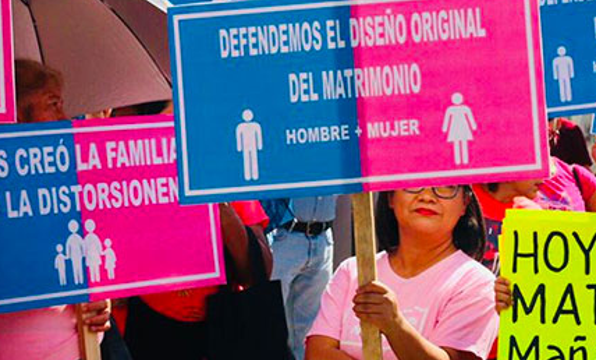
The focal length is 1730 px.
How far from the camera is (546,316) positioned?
430 centimetres

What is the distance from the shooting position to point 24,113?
5.03m

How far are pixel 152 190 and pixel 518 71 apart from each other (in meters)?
1.21

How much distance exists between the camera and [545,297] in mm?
4308

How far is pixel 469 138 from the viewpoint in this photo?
4247 millimetres

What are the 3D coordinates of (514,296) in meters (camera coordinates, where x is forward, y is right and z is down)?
(4.32, 0.54, 0.29)

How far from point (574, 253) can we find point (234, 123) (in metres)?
0.91

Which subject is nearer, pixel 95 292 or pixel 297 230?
pixel 95 292

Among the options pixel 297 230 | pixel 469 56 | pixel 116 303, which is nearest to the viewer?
pixel 469 56

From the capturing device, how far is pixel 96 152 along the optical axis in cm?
486

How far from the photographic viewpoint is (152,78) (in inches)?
224

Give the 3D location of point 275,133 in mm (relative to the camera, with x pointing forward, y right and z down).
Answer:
(4312, -57, -116)

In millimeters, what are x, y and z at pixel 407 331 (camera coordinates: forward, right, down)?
(4149, 263, 364)

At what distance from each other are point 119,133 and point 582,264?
139 centimetres

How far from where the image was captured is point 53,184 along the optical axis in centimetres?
484

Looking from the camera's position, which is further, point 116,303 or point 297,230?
point 297,230

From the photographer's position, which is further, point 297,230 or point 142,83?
point 297,230

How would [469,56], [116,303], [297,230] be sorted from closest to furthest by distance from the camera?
[469,56]
[116,303]
[297,230]

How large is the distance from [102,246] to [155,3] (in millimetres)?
850

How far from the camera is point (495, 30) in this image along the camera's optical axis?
4244mm

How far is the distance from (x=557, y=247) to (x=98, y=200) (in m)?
1.33

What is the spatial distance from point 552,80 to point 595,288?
6.82 feet

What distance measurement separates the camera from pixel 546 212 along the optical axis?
171 inches
